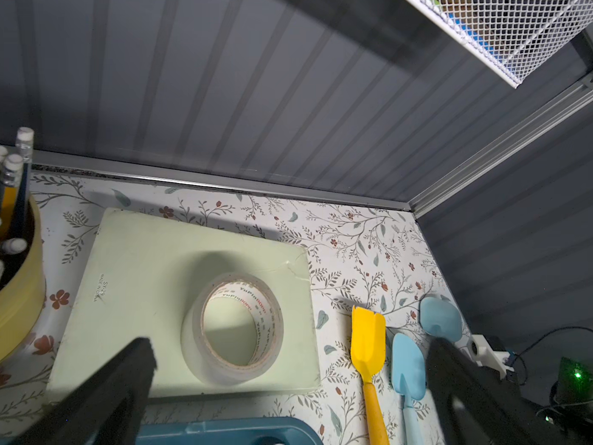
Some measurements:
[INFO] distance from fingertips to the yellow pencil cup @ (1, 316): 190 millimeters.
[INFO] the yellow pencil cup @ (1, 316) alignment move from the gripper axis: 173 millimeters to the left / 53 millimeters down.
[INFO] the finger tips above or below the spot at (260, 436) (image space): Above.
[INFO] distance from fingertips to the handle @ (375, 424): 381 millimeters.
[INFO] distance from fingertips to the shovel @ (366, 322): 407 millimeters.
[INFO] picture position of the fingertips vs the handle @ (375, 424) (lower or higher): Higher.
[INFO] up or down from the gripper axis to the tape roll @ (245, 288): Down.
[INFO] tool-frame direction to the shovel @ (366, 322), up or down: Down.
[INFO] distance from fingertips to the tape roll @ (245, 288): 239 millimeters.
